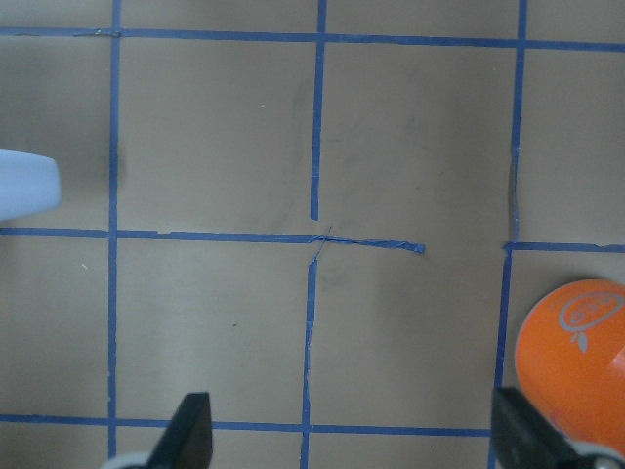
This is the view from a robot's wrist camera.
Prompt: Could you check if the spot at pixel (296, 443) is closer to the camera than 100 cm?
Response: yes

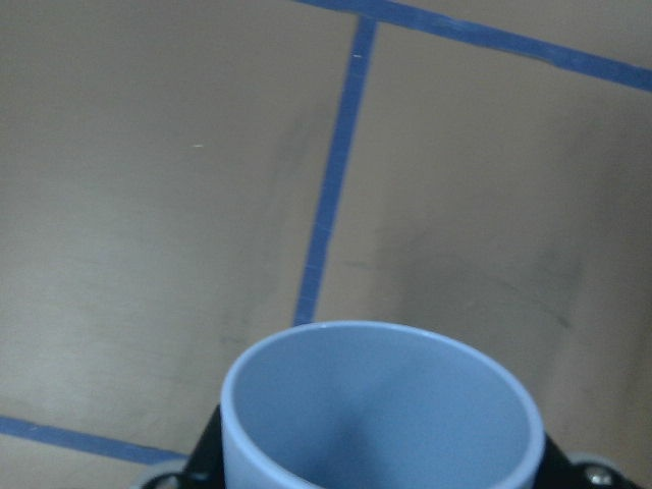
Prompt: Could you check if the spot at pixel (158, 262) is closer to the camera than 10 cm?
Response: no

